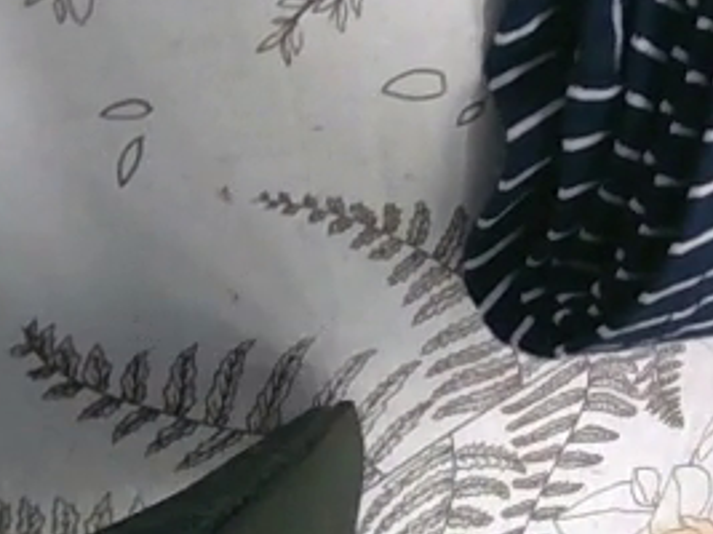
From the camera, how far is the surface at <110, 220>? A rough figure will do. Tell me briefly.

Roughly 13 centimetres from the viewpoint.

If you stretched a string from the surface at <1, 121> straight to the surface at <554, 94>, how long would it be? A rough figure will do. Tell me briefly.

I get 6 centimetres.

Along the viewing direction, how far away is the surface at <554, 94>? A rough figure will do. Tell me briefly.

Depth: 15 centimetres.

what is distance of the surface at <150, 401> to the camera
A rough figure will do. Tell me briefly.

It's roughly 14 centimetres from the lens.

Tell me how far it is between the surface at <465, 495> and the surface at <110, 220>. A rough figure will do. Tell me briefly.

That's roughly 7 centimetres.

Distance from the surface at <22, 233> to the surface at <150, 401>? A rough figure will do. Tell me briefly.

I'd say 3 centimetres.

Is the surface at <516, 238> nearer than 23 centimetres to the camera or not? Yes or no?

Yes

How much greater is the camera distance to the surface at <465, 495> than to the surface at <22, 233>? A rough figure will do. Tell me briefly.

Around 5 centimetres, I think.

